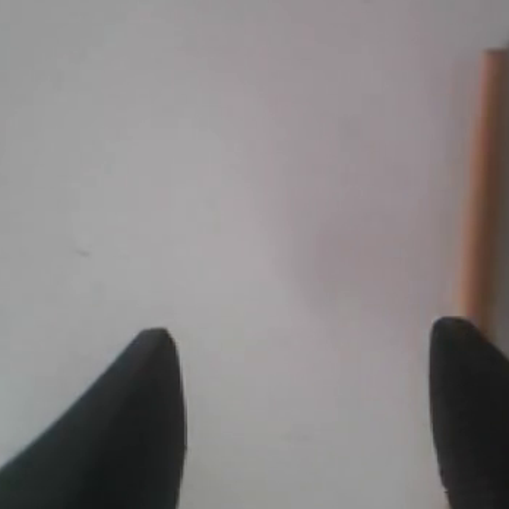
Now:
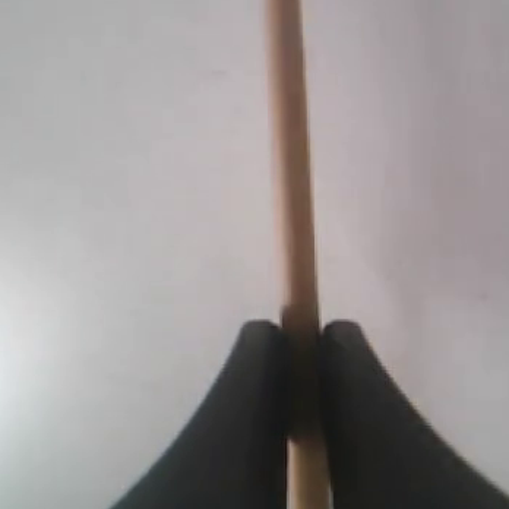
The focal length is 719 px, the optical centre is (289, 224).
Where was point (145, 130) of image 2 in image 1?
out of view
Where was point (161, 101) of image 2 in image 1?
[14, 249]
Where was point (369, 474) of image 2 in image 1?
on the gripper
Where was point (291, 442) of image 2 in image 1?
on the gripper
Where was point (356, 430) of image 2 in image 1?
on the gripper
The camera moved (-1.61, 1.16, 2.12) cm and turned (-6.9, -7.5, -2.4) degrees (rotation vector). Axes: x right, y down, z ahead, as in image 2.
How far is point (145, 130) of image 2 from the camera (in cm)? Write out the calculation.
Match in image 1: out of view, so can't triangulate
Depth ≈ 19.2 cm
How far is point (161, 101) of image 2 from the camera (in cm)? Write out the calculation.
Match in image 1: (14, 249)
Lens distortion: small
With the camera's turn undone = (14, 249) rotated by (6.9, 7.5, 2.4) degrees = (118, 154)
Shift in y = 154 − 101 = 53 px
Pixels from centre = 154 − 224 = -70 px
Depth = (focal length × move down − pixels from centre × move ahead) / shift = (719 × 1.16 − (-70) × 2.12) / 53 = (834.04 − (-148.4)) / 53 = 982.44 / 53 = 18.5 cm
